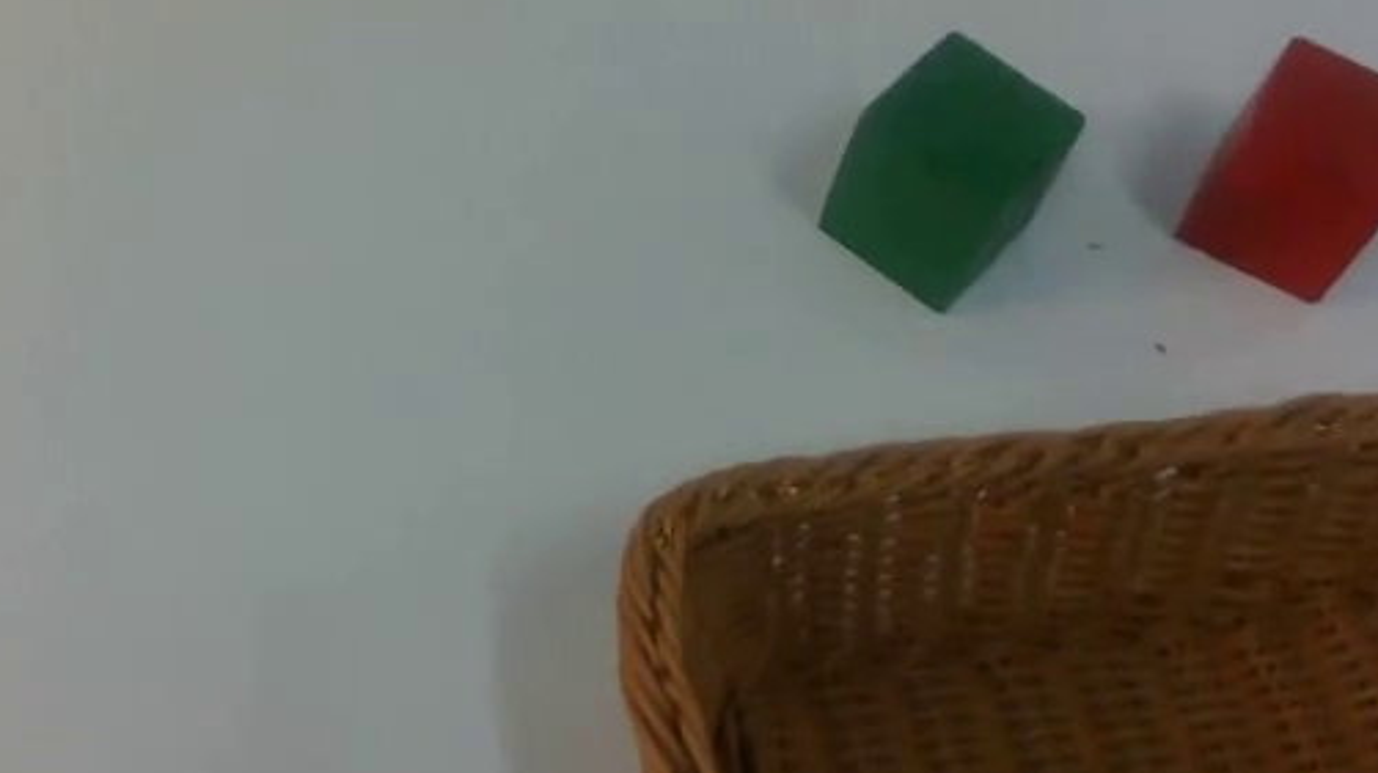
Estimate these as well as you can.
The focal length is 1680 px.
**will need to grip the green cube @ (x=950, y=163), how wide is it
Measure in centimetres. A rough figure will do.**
6 cm

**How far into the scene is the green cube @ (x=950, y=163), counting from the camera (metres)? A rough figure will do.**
0.48 m

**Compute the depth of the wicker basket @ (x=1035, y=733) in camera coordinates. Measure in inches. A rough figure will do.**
17 in

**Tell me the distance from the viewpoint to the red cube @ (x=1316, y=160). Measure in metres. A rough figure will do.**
0.49 m

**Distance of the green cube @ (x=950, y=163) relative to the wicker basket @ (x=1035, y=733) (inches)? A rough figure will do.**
6 in

